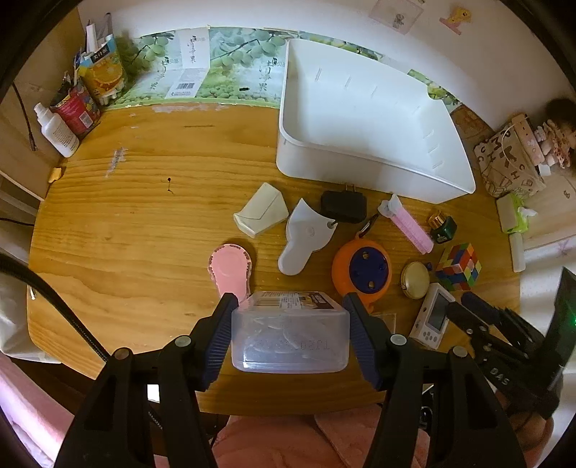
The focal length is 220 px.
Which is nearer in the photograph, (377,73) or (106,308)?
(106,308)

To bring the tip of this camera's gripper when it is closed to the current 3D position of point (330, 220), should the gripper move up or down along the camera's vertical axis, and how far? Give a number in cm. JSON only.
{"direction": "up", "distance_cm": 5.8}

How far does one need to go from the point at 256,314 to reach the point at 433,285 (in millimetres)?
291

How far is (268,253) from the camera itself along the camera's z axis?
0.255 meters

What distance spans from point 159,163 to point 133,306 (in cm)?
18.9

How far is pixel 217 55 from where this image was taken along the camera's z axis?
11.04 inches

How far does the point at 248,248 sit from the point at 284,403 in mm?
199

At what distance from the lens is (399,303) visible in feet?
0.899

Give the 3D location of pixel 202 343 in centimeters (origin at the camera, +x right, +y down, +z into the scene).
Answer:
(-3.3, 3.9, 7.3)

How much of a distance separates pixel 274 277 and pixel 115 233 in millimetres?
215

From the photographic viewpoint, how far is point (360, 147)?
0.315 meters

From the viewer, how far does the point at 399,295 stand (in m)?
0.276

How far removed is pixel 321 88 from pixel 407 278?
0.352 metres

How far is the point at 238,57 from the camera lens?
0.288m

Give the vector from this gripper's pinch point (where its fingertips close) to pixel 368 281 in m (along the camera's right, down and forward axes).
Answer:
(0.090, 0.011, 0.105)

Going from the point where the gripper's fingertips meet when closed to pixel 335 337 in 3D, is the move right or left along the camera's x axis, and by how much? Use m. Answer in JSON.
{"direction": "right", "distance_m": 0.022}

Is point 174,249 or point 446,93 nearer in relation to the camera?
point 174,249

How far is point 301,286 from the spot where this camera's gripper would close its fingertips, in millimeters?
127

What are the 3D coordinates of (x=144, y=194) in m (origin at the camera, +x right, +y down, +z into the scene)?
(-0.187, -0.060, 0.241)

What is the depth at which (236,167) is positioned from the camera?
27.1cm

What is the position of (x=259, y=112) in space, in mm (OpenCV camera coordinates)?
(-45, -198, 298)

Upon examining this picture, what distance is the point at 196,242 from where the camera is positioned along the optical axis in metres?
0.242

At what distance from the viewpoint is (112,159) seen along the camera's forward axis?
239 mm

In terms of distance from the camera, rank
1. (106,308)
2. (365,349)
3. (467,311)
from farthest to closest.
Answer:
(106,308), (467,311), (365,349)

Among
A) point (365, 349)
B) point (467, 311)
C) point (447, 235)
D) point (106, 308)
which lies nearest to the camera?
point (365, 349)

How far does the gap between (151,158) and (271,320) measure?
0.939 ft
